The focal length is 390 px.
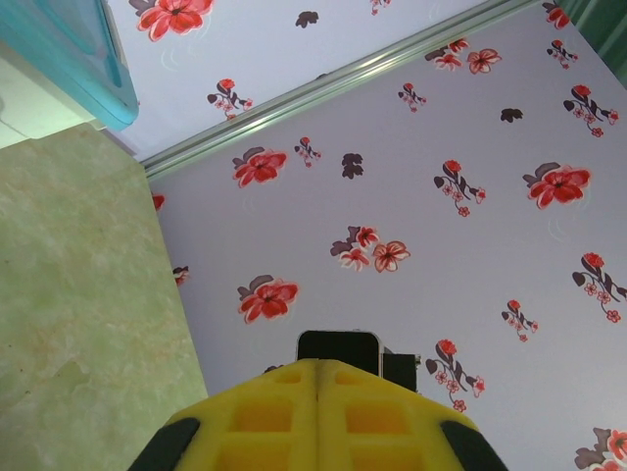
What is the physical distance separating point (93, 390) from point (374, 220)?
525mm

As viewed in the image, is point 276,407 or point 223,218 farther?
point 223,218

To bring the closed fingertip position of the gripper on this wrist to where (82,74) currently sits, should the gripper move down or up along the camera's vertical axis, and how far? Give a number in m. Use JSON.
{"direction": "up", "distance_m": 0.135}

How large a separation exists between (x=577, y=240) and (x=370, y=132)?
1.406 feet

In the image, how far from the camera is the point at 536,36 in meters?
0.789

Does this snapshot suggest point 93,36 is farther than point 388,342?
No

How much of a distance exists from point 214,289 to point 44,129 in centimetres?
49.2

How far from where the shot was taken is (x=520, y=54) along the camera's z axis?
30.88 inches

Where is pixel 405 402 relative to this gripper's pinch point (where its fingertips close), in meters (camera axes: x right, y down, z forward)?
(0.015, 0.000, -0.026)

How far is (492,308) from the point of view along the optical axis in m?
0.667

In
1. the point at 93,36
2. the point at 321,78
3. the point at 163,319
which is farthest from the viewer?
the point at 321,78

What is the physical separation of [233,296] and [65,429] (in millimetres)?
409

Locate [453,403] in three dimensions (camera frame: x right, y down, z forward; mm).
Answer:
(232, 280, 636)

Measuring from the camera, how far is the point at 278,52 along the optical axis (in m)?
0.706

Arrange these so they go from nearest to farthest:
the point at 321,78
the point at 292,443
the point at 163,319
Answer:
the point at 292,443 < the point at 163,319 < the point at 321,78

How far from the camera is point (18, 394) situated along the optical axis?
0.311m

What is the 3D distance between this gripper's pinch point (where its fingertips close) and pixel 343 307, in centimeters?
61.9

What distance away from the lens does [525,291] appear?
0.666 m

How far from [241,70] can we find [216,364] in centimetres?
54.3

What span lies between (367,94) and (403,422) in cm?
82.2

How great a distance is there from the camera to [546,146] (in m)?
0.728

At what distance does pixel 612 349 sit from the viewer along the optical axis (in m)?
0.621

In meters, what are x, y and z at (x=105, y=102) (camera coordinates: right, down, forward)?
(-0.149, -0.095, 0.273)

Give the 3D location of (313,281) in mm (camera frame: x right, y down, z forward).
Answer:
(-1, 86, 725)

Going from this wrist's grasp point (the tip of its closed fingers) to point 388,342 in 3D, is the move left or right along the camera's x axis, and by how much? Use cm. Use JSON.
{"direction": "right", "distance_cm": 13.1}

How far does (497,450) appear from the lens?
0.608m
